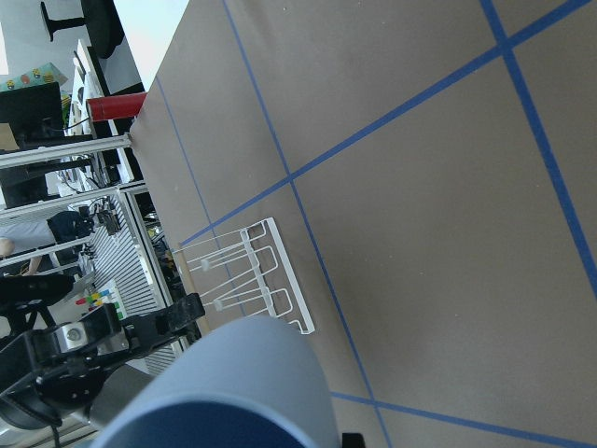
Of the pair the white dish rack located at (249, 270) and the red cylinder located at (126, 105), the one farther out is the red cylinder.
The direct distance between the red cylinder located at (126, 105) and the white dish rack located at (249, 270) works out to 0.700m.
